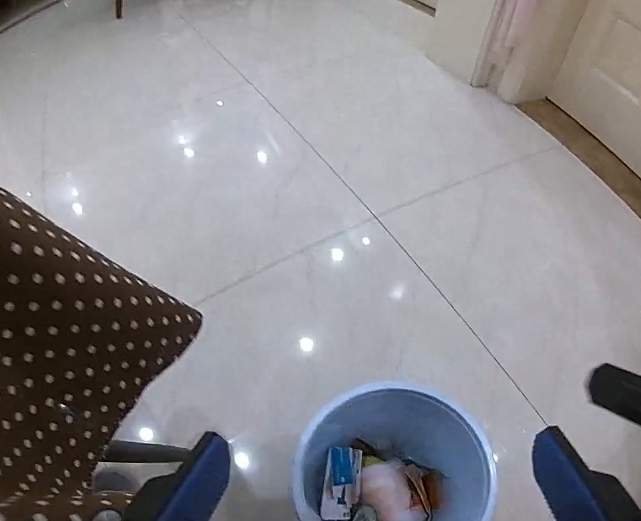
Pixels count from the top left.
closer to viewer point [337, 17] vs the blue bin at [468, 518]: The blue bin at [468, 518]
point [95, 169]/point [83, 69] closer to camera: Point [95, 169]
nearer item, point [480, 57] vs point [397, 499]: Point [397, 499]
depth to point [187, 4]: 2.1 m
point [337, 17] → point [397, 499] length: 2.1 m
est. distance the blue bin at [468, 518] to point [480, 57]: 1.5 m
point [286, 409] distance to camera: 0.7 m
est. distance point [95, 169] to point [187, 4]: 1.6 m
